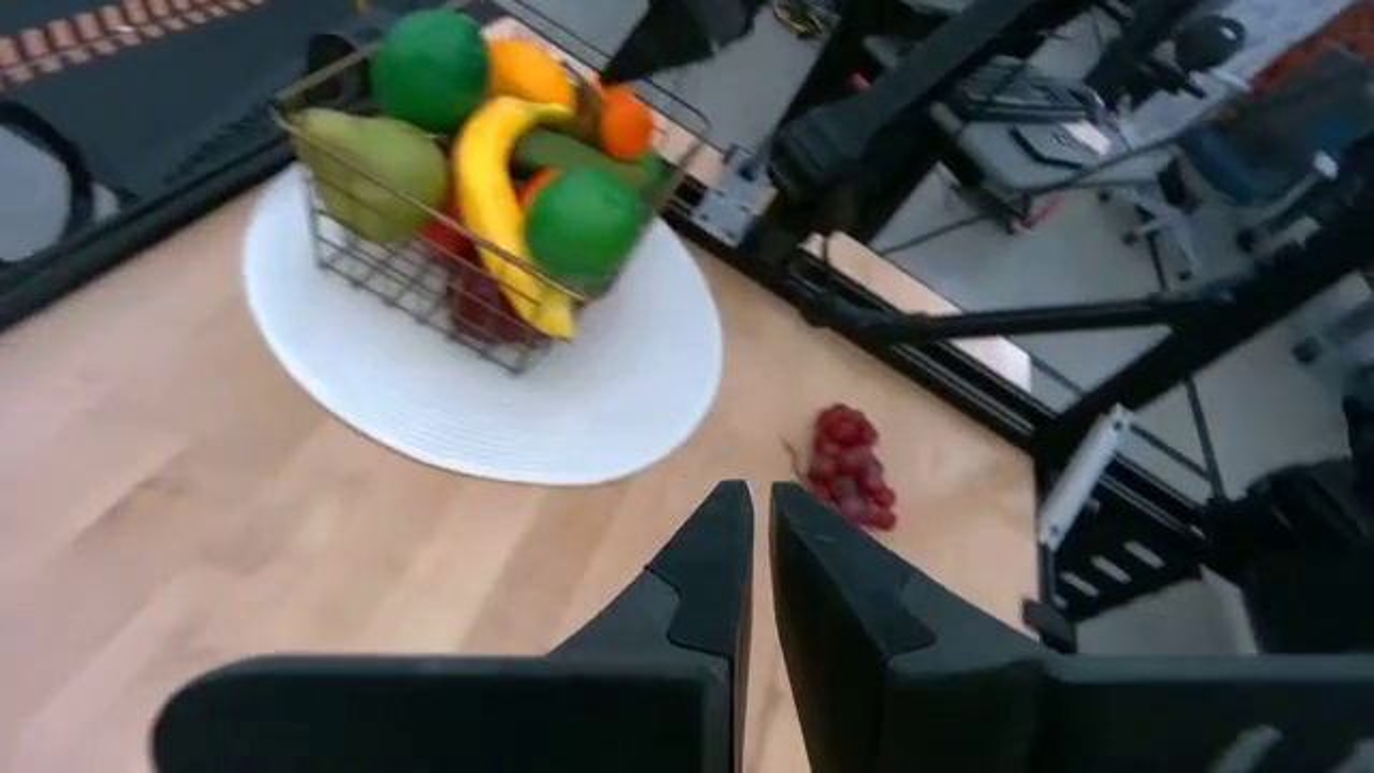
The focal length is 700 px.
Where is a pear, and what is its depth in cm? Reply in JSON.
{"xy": [378, 147], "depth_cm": 41.9}
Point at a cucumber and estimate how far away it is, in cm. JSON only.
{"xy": [546, 149], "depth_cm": 51.4}
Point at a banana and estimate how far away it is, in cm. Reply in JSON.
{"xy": [503, 119], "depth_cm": 47.9}
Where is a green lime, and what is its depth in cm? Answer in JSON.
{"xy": [432, 65], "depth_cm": 43.9}
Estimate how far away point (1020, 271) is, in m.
3.066
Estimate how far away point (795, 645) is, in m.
0.088
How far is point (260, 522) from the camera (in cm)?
37.9
